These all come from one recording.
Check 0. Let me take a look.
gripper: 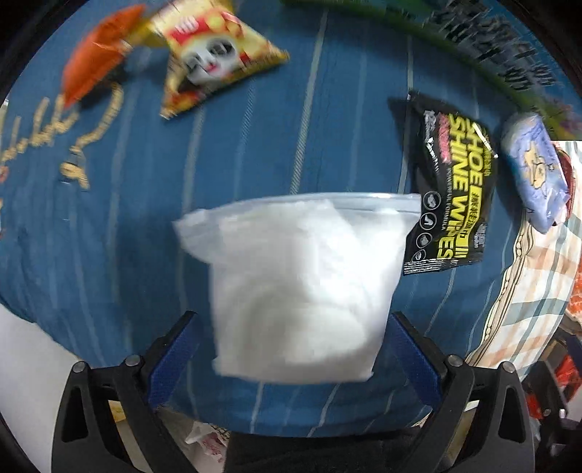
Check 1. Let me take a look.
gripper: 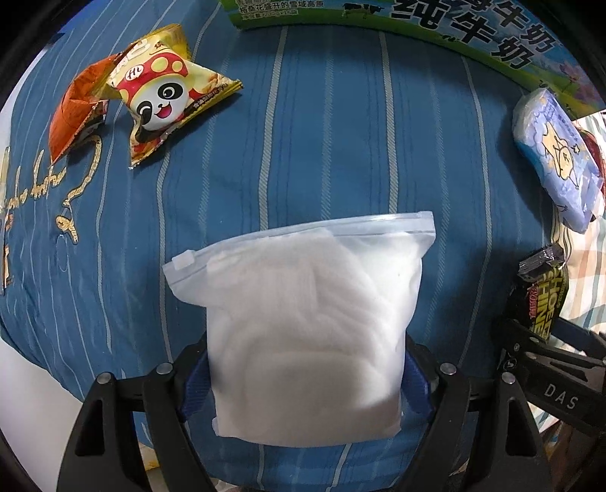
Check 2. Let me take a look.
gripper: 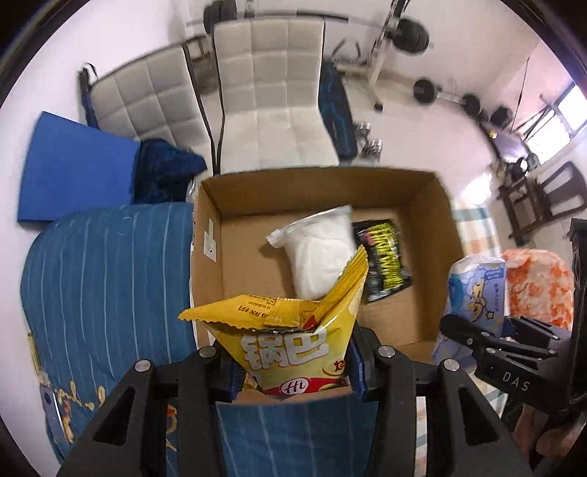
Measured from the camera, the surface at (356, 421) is 11 inches away.
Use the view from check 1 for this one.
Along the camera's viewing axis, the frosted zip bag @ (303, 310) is 3 inches out.
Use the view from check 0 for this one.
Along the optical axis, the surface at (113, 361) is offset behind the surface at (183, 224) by 1 inch.
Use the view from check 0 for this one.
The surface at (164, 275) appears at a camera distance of 4 inches.
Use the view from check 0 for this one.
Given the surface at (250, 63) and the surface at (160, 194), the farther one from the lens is the surface at (160, 194).
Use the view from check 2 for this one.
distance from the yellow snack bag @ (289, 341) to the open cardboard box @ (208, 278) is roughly 8 inches
